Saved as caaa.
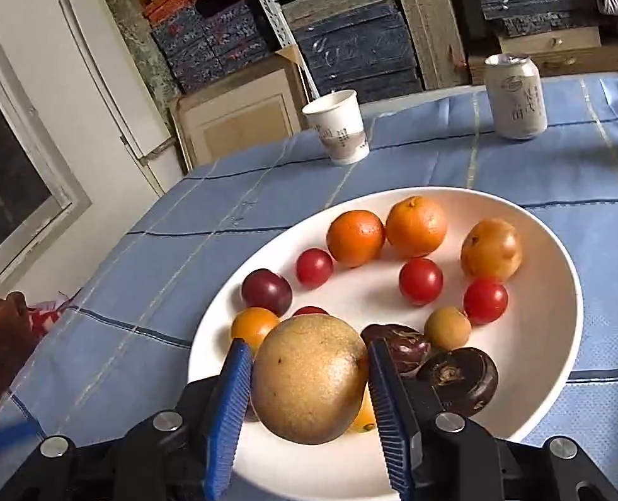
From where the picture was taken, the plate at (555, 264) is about 7.9 in away.
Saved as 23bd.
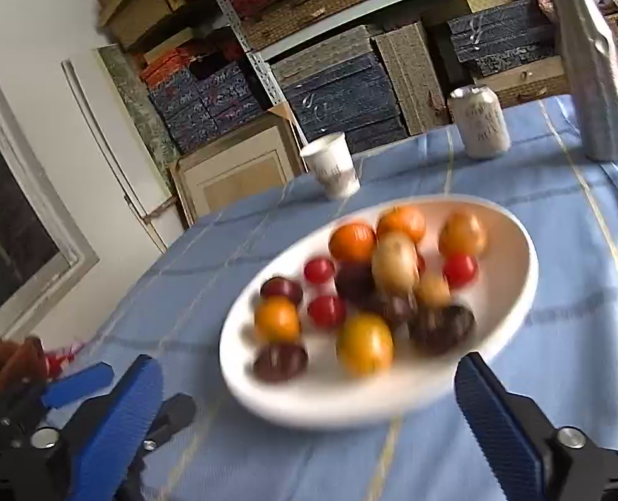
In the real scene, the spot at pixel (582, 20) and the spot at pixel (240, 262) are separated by 20.4 in, point to point.
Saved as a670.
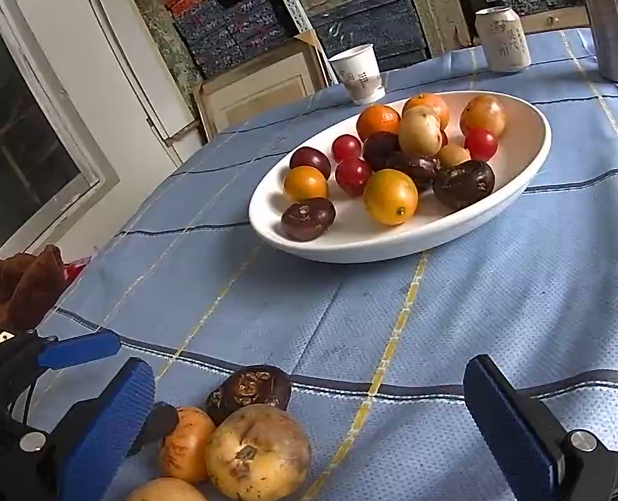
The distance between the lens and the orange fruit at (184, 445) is 6.4 in.
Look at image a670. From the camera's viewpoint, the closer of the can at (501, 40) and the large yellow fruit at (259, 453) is the large yellow fruit.
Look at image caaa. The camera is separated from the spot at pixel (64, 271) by 47.4 in.
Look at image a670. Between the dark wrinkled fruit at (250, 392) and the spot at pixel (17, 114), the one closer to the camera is the dark wrinkled fruit at (250, 392).
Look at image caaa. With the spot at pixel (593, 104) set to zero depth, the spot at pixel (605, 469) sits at -9.6 in.
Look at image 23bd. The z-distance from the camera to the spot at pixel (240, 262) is 21.2 in.
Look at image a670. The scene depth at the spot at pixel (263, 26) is 56.3 in.
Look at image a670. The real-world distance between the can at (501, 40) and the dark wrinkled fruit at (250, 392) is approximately 19.5 in.
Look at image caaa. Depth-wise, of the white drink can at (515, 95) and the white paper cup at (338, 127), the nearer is the white drink can.
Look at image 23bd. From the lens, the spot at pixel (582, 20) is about 10.2 in away.
